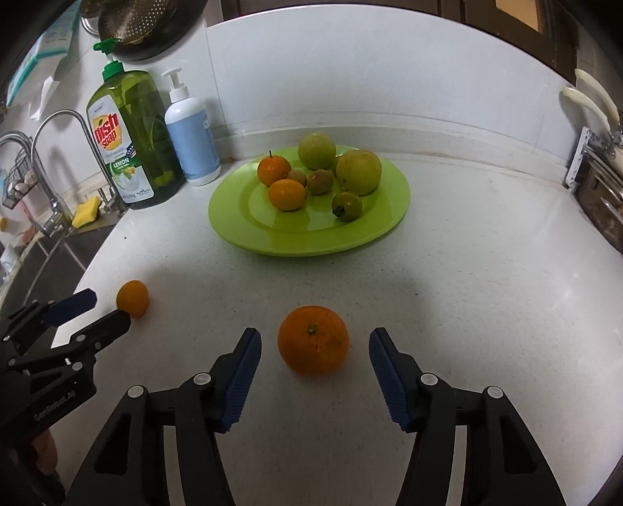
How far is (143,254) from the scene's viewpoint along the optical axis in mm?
235

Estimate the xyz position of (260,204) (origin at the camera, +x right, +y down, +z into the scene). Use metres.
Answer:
(-0.061, -0.071, 0.259)

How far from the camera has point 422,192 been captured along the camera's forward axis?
264 millimetres

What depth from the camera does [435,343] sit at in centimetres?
14.7

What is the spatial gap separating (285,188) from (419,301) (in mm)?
161

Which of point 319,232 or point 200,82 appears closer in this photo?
point 319,232

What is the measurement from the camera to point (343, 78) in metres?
0.270

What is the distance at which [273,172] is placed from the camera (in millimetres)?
260

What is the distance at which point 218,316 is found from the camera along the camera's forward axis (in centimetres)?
17.6

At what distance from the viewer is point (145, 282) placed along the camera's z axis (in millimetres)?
205

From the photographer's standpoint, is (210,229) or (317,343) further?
(210,229)

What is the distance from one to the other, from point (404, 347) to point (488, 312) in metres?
0.082

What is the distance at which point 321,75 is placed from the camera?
0.882 feet

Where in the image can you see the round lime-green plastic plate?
[249, 230]

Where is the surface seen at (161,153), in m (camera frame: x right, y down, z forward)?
(-0.222, -0.165, 0.268)

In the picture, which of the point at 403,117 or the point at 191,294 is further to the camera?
the point at 403,117

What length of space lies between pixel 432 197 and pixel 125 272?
14.84 inches

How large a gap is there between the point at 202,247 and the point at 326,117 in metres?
0.267

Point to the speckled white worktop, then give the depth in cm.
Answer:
(467,292), 17.0 cm
